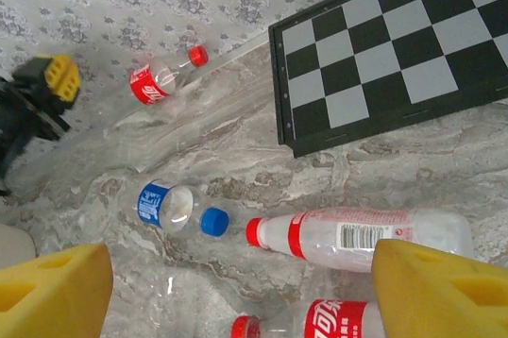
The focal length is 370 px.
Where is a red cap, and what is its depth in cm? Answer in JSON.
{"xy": [246, 327], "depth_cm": 33.1}
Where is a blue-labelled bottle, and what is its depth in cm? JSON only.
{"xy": [175, 209], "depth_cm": 43.0}
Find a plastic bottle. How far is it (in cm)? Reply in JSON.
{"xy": [336, 238], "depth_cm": 30.8}
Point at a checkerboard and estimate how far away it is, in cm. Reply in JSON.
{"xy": [435, 39], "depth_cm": 35.5}
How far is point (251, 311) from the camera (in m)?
0.378
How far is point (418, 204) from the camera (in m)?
0.336
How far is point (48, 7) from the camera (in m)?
0.509
